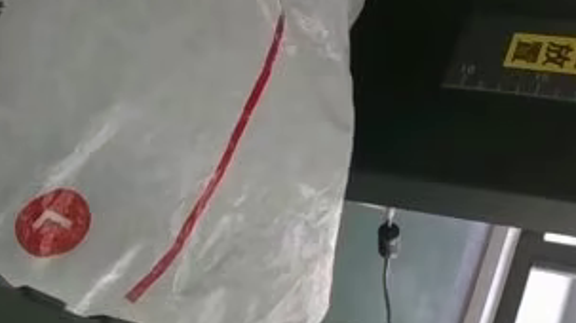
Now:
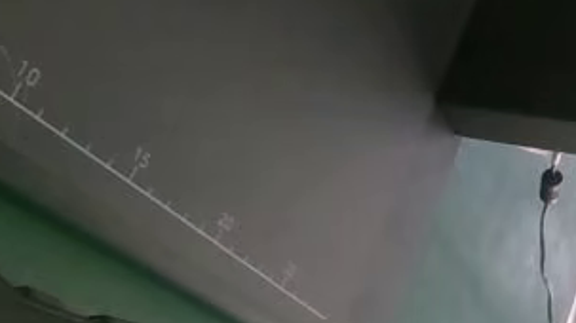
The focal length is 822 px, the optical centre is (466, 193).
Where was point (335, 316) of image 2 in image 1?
out of view
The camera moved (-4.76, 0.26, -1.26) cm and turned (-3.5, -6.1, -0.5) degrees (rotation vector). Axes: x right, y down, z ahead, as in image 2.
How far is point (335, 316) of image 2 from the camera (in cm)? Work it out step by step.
In image 1: out of view, so can't triangulate
Depth ≈ 40.1 cm
